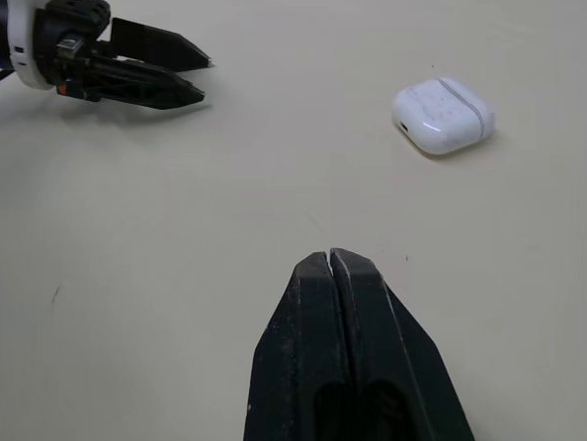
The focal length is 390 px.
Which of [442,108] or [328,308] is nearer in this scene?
[328,308]

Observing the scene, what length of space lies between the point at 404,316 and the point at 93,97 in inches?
10.85

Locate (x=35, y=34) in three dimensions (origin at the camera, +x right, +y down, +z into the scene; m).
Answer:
(-0.166, -0.120, 0.247)

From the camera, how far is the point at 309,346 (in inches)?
2.45

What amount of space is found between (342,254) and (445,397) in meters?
0.036

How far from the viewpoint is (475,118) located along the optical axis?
8.62 inches

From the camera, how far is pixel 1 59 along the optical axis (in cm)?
26.0

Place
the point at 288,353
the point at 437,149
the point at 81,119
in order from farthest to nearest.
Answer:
the point at 81,119 → the point at 437,149 → the point at 288,353

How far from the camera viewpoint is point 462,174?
0.209 meters

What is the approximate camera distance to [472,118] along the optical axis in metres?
0.219

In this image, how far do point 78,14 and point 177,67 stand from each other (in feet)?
0.238

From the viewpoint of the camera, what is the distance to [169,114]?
27.4 centimetres

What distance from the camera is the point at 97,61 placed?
9.96 inches

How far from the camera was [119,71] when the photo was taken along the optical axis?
25.5cm

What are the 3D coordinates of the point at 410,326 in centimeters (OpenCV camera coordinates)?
(2.1, 1.9, 6.7)

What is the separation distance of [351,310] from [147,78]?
0.244 meters

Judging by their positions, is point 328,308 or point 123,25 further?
point 123,25

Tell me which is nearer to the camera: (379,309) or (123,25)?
(379,309)

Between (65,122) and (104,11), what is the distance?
0.276 feet

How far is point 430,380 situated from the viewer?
0.060 metres

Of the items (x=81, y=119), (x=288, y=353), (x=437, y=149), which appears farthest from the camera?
(x=81, y=119)

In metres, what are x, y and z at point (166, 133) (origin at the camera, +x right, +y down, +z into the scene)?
(-0.085, -0.058, 0.260)

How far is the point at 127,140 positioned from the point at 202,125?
0.170 feet
